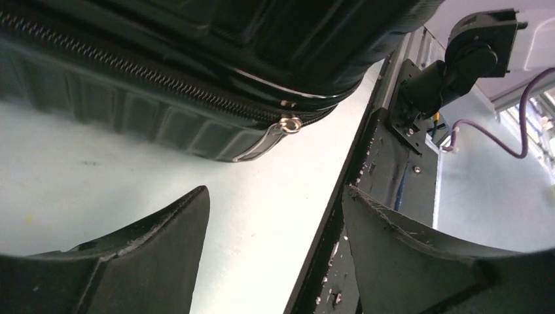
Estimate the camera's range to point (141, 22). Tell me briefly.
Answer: Around 10.0 cm.
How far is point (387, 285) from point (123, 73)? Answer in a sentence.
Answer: It comes to 12.8 cm.
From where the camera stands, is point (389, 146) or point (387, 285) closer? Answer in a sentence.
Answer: Point (387, 285) is in front.
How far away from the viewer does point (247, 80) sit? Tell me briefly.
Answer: 12.4 cm, roughly.
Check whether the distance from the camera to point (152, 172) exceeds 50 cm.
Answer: no
